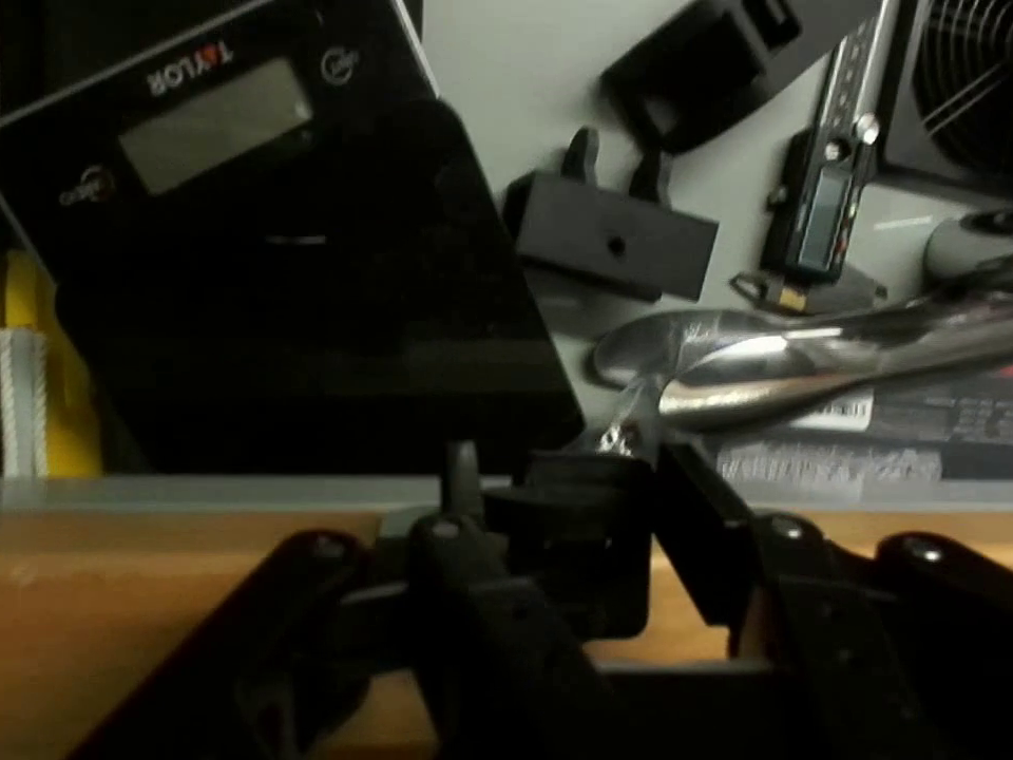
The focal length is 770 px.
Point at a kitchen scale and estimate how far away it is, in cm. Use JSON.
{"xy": [241, 191], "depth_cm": 26.0}
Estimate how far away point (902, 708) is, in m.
0.079
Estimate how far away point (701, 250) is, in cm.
29.7
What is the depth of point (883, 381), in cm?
31.1
